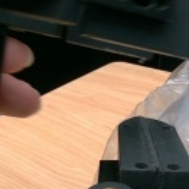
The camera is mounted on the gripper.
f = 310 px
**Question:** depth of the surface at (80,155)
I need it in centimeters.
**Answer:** 38.8

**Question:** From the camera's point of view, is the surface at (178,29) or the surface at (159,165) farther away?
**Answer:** surface at (159,165)

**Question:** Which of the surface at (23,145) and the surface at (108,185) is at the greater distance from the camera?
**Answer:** surface at (23,145)

